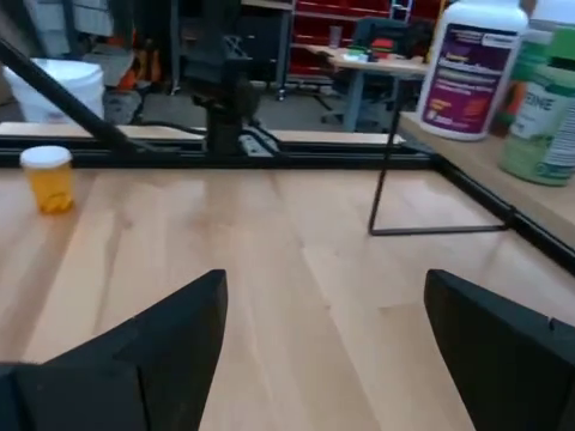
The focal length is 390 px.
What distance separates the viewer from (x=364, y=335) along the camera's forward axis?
0.321m

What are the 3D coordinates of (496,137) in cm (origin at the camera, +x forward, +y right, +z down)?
(34.2, 18.5, -7.0)

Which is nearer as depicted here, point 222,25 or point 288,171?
point 222,25

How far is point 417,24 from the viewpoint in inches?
106.90

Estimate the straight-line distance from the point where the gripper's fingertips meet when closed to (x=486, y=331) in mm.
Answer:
44

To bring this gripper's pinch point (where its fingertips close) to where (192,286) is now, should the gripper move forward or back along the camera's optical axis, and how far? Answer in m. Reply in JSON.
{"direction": "back", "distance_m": 0.018}

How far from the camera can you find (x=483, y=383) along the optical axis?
7.9cm

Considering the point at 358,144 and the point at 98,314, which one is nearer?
the point at 98,314

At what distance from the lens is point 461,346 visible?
0.285 ft

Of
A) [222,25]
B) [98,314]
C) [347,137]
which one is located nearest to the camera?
[98,314]

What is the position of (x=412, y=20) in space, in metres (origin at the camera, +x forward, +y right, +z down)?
(2.749, 0.892, -1.387)

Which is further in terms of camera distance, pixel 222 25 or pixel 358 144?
pixel 358 144

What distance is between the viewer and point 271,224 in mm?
458

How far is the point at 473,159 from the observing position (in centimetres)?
29.4

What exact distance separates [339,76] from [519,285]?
3.077 metres

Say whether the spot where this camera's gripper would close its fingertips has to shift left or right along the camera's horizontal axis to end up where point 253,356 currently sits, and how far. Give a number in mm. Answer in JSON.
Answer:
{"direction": "left", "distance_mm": 37}

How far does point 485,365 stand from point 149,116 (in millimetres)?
3326

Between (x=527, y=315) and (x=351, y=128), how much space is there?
9.420 ft

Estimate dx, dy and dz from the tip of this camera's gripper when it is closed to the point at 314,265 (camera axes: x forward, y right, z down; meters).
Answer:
(0.290, 0.017, 0.032)

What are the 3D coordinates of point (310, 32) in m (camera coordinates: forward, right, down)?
(3.930, 0.236, -1.856)

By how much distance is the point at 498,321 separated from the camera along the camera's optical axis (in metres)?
0.073

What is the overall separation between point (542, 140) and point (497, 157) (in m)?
0.048

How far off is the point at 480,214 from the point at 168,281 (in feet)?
1.395

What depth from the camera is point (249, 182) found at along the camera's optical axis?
55.2 cm

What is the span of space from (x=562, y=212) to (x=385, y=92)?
339.9 centimetres

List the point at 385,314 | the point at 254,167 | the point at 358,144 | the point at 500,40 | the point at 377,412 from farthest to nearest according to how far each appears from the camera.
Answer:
the point at 358,144 → the point at 254,167 → the point at 385,314 → the point at 500,40 → the point at 377,412

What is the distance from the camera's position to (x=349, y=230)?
18.33 inches
